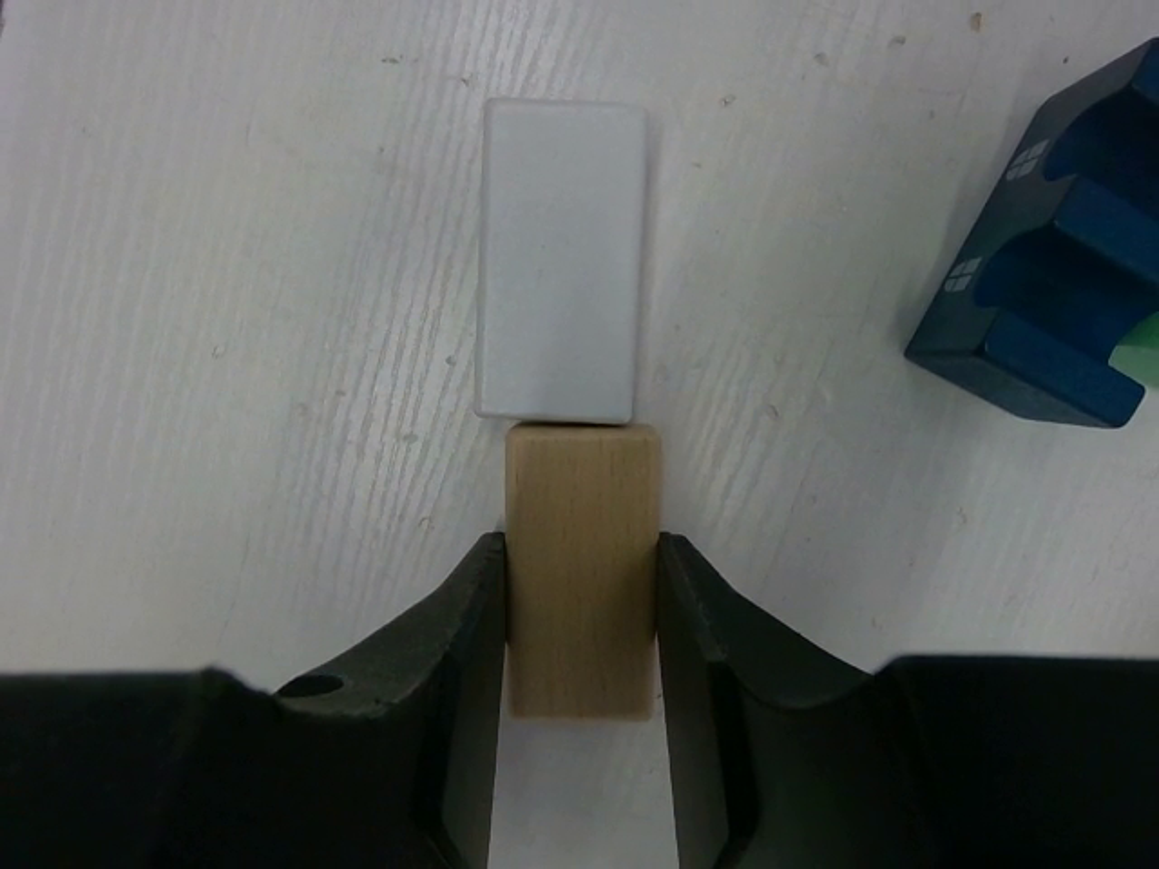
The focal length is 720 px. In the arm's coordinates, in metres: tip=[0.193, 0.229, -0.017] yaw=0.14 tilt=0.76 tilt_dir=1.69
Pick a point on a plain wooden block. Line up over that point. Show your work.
Plain wooden block: at (582, 480)
Where the gripper would land: (587, 531)
Gap right in the image ~ -0.001 m
Gap up in the image ~ 0.013 m
Image right, in the arm's axes = (cos(yaw), sin(yaw)) = (cos(0.14), sin(0.14)) = (0.990, 0.140)
Image up, in the arm's axes = (-sin(yaw), cos(yaw)) = (-0.140, 0.990)
Move = gap right * image right + gap up * image up = -0.001 * (0.990, 0.140) + 0.013 * (-0.140, 0.990) = (-0.003, 0.013) m
Target = tip + move = (0.193, 0.229) + (-0.003, 0.013) = (0.190, 0.242) m
Length of the move = sqrt((-0.003)**2 + 0.013**2) = 0.013 m
Lined up before the move (within 0.02 m)? 0.013 < 0.02, so yes
